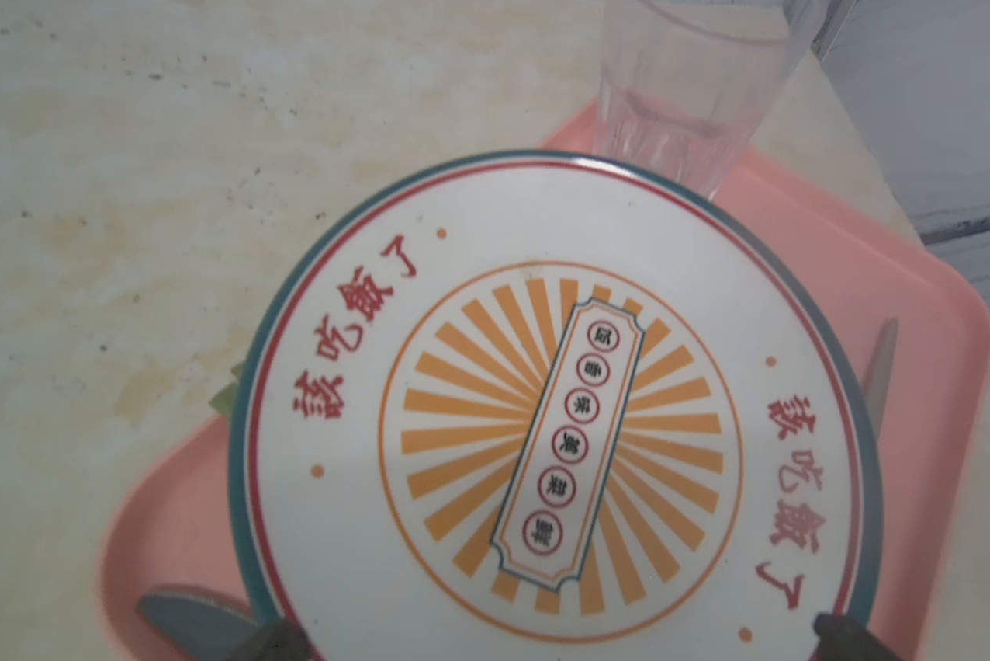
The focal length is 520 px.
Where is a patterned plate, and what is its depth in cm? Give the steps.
Location: (560, 511)
Edges: (231, 458), (875, 456)
Span in pixels = sqrt((875 - 231)**2 + (458 - 456)**2) = 644 px
Physical span ~ 19.8 cm
Distance from the camera = focal length * physical span / span in pixels = 520 * 19.8 / 644 = 16.0 cm
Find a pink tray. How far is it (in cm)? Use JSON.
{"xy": [167, 547], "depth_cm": 15.6}
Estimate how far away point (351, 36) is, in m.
0.302
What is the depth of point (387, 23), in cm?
31.4
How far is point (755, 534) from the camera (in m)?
0.170
